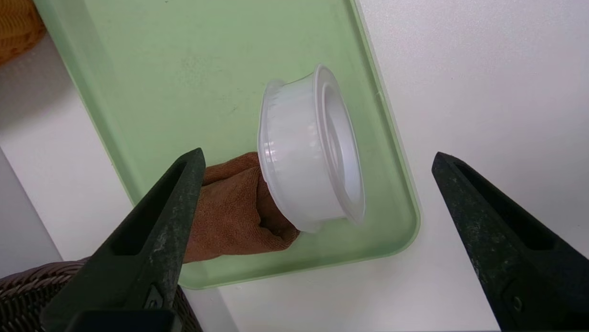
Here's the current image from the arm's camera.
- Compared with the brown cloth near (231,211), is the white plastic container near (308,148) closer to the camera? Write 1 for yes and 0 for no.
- 1
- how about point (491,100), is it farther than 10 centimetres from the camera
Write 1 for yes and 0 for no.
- 1
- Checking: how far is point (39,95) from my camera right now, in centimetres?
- About 33.7 centimetres from the camera.
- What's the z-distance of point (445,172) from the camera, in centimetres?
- It's about 11.3 centimetres away.
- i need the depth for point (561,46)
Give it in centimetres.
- About 20.0 centimetres.
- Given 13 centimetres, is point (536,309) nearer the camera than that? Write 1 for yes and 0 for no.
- 1
